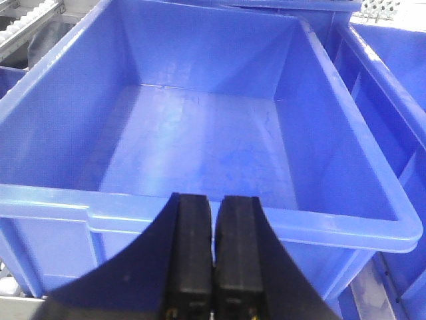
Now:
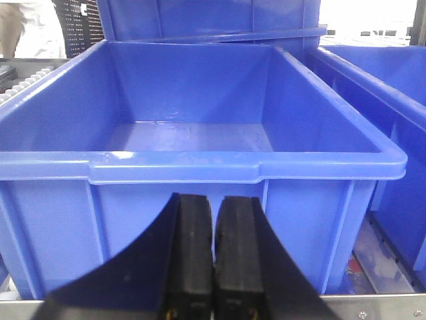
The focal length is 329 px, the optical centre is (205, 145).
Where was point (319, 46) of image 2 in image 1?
[350, 24]
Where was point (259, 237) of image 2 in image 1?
on the gripper
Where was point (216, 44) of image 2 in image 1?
[236, 9]
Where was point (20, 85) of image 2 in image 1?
[22, 19]
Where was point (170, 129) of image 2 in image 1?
[178, 97]
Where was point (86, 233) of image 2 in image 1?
[85, 254]
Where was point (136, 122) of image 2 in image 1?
[142, 85]
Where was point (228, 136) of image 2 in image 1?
[237, 113]
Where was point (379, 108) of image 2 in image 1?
[401, 128]
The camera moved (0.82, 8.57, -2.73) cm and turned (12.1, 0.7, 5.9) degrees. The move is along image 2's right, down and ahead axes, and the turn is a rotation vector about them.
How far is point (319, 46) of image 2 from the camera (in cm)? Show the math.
Same point in image 1: (350, 24)
Lens distortion: small
Corrected for the turn = (350, 24) rotated by (-12.1, -0.7, -5.9) degrees = (328, 86)
Shift in y = 86 − 46 = 40 px
Pixels from centre = 86 − 145 = -59 px
Depth = (focal length × move down − pixels from centre × move ahead) ÷ shift = (329 × 8.57 − (-59) × (-2.73)) ÷ 40 = (2819.53 − 161.07) ÷ 40 = 2658.46 ÷ 40 = 66.5 cm
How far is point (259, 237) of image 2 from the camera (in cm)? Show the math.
Same point in image 1: it moves with the camera, so can't triangulate
Depth by eye ≈ 9.0 cm
